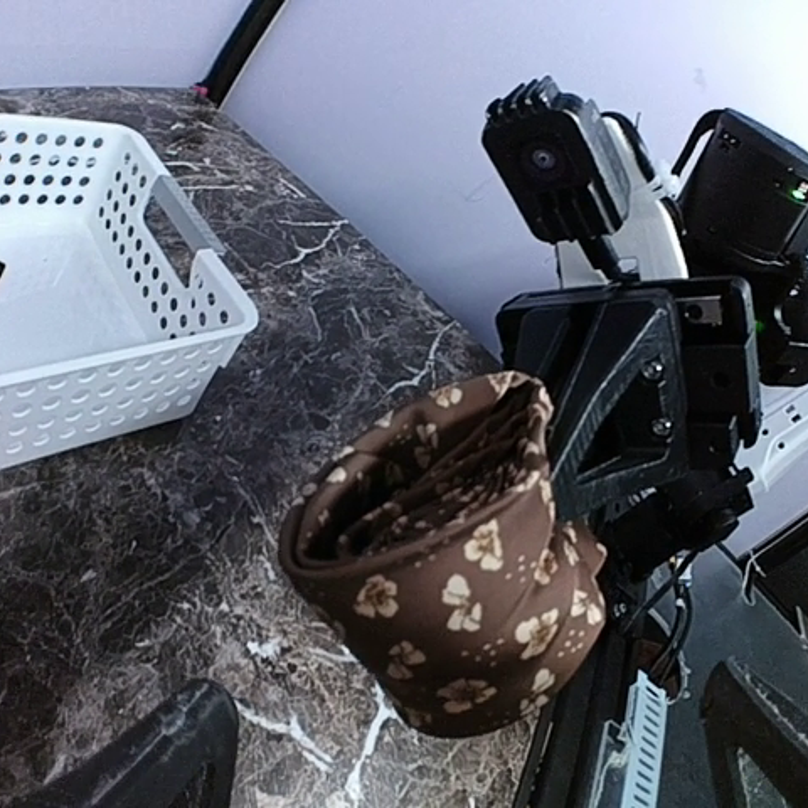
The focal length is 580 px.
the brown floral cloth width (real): 5.7 cm
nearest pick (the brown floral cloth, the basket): the brown floral cloth
